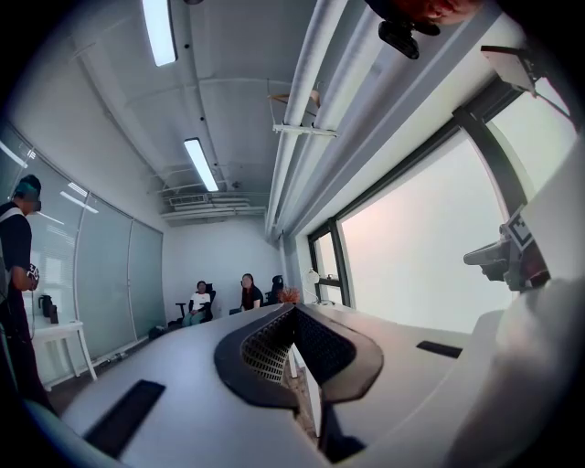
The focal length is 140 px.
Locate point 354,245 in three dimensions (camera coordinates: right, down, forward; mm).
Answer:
(735, 114, 1564)

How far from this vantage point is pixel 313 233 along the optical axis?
2545 mm

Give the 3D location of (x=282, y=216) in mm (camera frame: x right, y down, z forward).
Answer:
(-147, -302, 2093)

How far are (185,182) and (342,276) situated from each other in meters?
3.852

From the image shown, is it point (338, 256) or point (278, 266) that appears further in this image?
point (278, 266)

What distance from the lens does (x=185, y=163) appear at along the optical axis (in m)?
2.205

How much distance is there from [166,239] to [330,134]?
164.71 inches

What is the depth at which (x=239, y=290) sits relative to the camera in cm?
312.9

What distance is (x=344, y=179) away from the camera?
3.522 ft

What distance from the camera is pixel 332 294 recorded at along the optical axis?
2.132 metres

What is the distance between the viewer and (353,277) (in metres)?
1.603

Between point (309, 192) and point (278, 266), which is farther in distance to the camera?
point (278, 266)

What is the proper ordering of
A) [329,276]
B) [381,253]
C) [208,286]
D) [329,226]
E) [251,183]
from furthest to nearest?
[251,183] > [208,286] > [329,276] > [329,226] > [381,253]

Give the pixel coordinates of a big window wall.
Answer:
[430,247]

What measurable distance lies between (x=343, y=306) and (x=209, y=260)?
3181 millimetres

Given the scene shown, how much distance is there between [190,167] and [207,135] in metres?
0.996

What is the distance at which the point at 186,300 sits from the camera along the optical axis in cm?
269.5

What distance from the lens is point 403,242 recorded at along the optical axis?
953 millimetres
